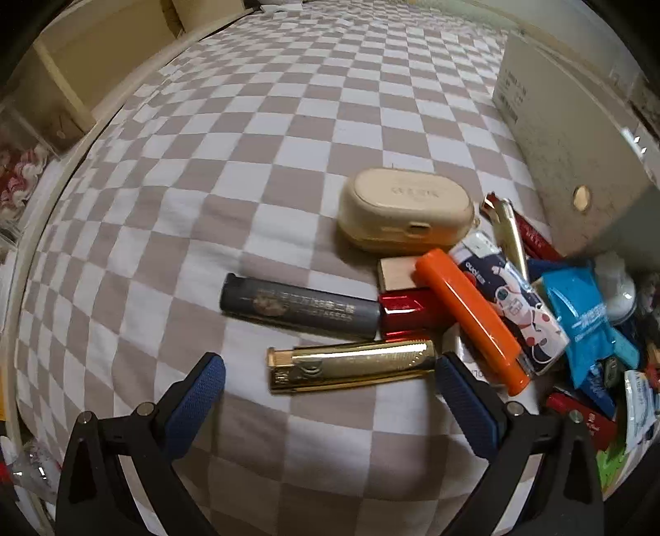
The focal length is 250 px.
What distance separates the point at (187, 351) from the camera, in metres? I'd say 0.122m.
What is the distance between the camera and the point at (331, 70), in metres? It's roughly 0.248m from the lens.
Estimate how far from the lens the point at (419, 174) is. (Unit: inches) Roughly 4.9in.
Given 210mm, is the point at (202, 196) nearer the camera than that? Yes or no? yes
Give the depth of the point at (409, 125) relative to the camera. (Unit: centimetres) About 19.5cm.
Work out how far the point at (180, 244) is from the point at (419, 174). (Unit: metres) Best guess: 0.155m.
